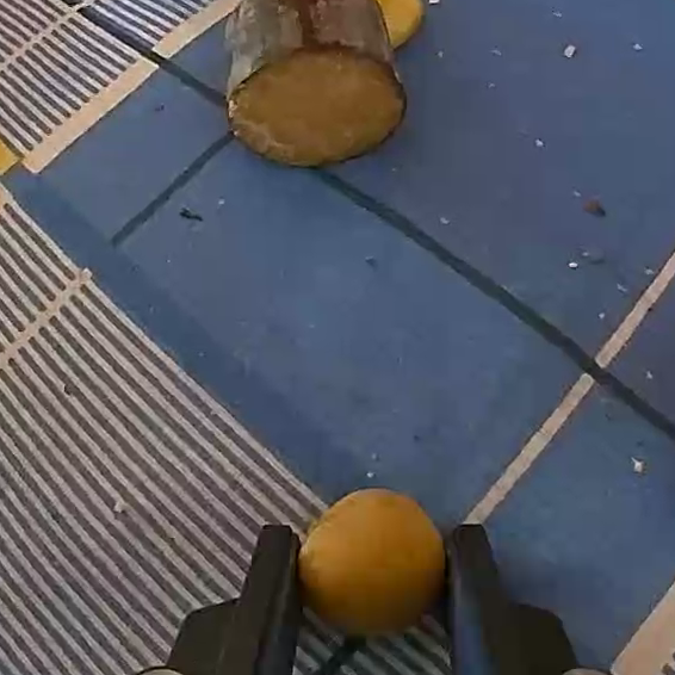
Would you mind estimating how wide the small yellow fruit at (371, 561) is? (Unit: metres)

0.023 m

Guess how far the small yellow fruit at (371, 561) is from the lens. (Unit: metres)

0.107 m

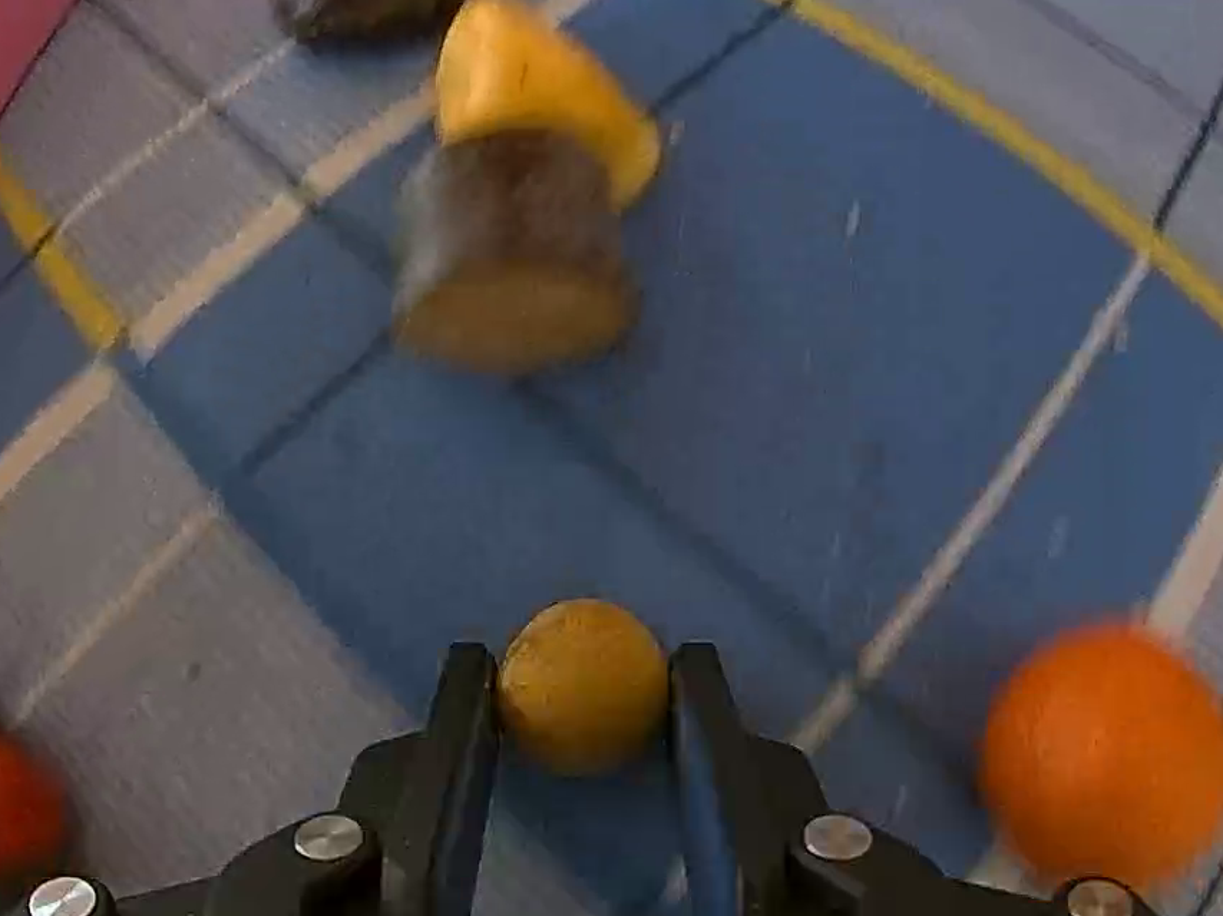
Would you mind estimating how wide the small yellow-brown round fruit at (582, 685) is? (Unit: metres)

0.023 m

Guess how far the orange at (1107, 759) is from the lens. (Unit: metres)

0.091 m

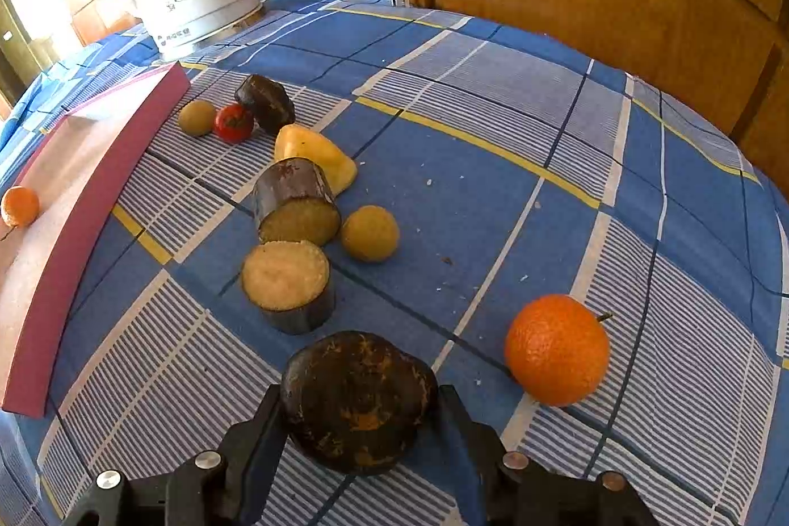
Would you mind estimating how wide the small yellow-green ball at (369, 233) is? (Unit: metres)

0.024 m

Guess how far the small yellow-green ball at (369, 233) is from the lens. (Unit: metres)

0.138 m

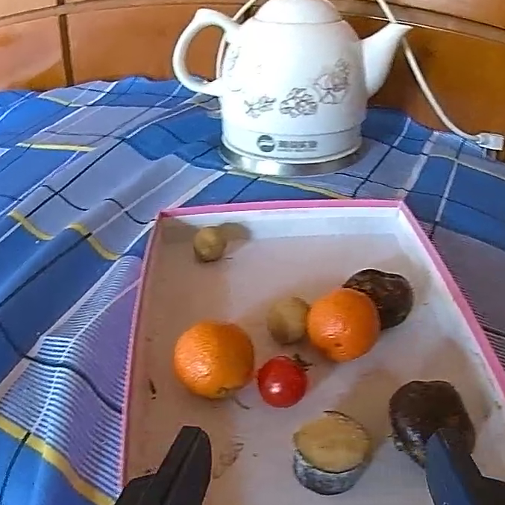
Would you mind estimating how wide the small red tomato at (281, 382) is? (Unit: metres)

0.026 m

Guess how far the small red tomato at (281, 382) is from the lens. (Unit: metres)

0.224 m

